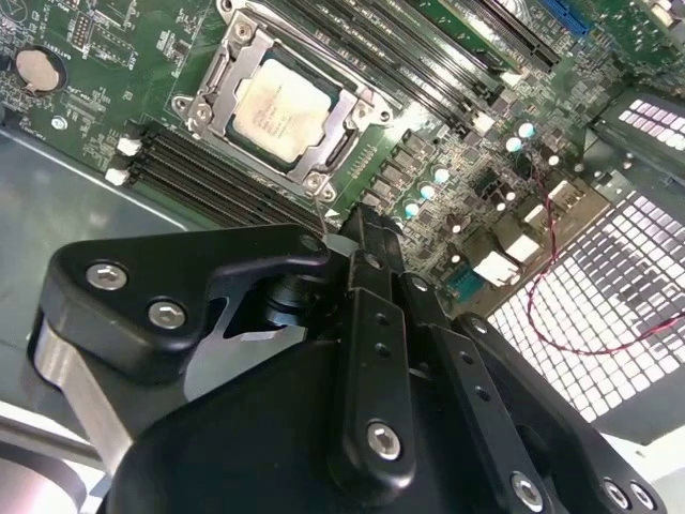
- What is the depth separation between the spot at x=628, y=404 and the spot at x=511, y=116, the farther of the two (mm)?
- Depth difference is 62 mm.
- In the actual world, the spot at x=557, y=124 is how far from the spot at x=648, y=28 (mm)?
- Close to 83 mm.
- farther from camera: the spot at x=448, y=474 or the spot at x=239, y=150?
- The spot at x=239, y=150.
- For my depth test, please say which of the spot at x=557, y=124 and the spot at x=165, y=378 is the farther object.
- Looks like the spot at x=557, y=124.
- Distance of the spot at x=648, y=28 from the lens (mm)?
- It's roughly 147 mm from the lens.
